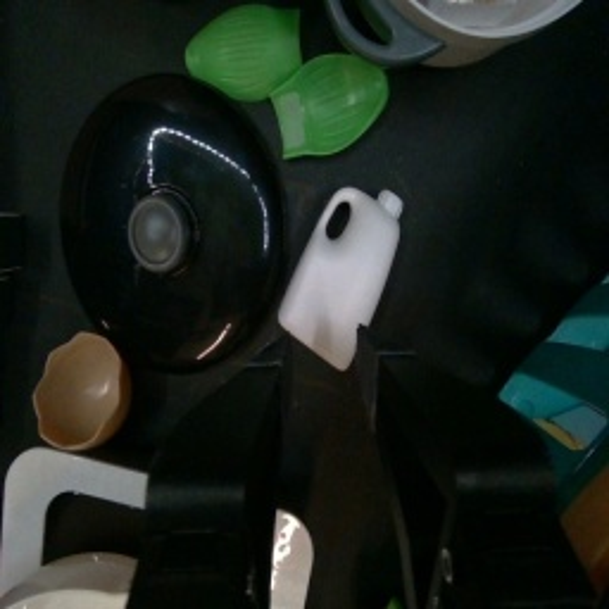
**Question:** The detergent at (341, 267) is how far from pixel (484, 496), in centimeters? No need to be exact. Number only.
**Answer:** 12

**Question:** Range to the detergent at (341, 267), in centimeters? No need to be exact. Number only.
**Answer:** 18

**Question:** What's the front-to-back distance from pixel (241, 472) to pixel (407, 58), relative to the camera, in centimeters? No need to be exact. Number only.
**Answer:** 7

